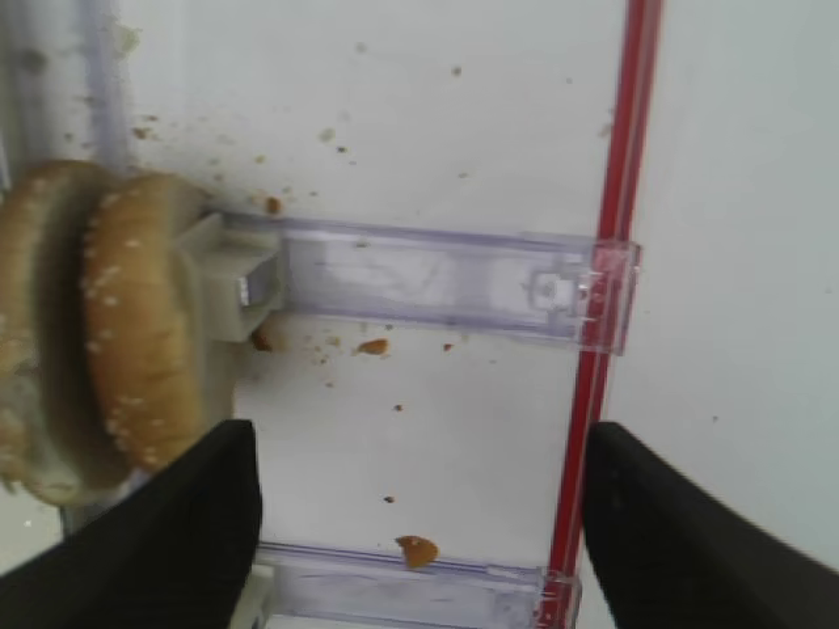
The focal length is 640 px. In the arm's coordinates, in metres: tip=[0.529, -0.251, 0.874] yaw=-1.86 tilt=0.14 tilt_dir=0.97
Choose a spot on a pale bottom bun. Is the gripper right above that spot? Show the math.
Pale bottom bun: pixel (57, 448)
Spot straight below the gripper: (462, 290)
Offset right in the image ≈ -0.087 m
Offset up in the image ≈ -0.013 m
Image right, in the arm's axes = (cos(yaw), sin(yaw)) = (cos(-1.86), sin(-1.86)) = (-0.285, -0.958)
Image up, in the arm's axes = (-sin(yaw), cos(yaw)) = (0.958, -0.285)
Move = offset right * image right + offset up * image up = -0.087 * (-0.285, -0.958) + (-0.013) * (0.958, -0.285) = (0.012, 0.087) m
Goal = tip + move = (0.529, -0.251) + (0.012, 0.087) = (0.541, -0.164) m
Length of the move = sqrt(0.012^2 + 0.087^2) = 0.088 m
Lined up (within 0.02 m)? 0.088 >= 0.02, so no
